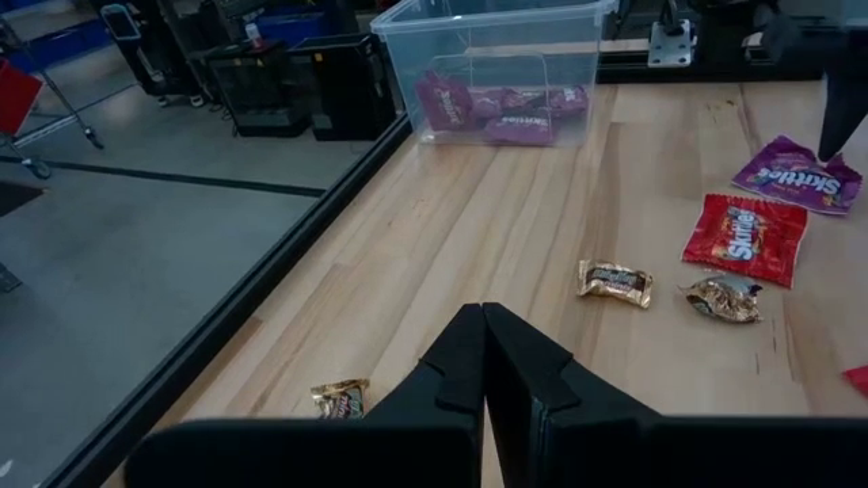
To widen the gripper's gap from the bin seen at (492, 56), is a move to the left or to the right needed?

left

In which horizontal direction in the image must the topmost purple packet seen at (784, 175) be moved to line up with the gripper?

left

In the picture, would the bin seen at (492, 56) be moved right or left to get to the red packet seen at (749, 232)?

right

Against the bin seen at (492, 56), is the topmost purple packet seen at (784, 175) down or up in the picture?

down

With a forward move of 20 inches, do the fingertips end up short of where they'd be level with the red packet seen at (749, 232)?

no

